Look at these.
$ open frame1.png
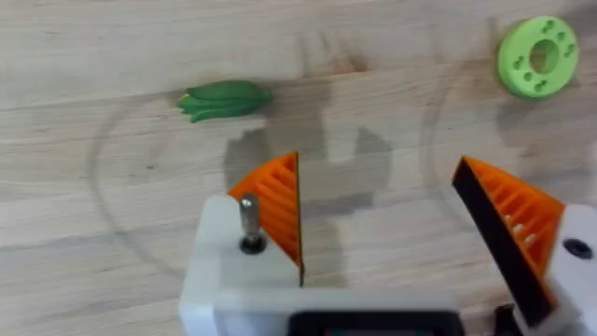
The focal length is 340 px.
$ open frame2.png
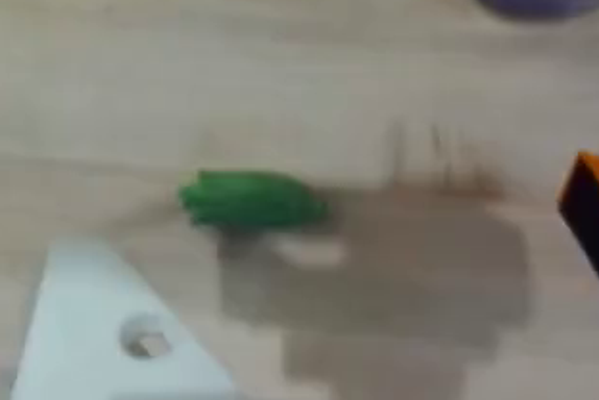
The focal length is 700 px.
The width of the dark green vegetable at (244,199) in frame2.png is 44 millimetres.
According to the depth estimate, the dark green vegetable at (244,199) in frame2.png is 454 millimetres from the camera.
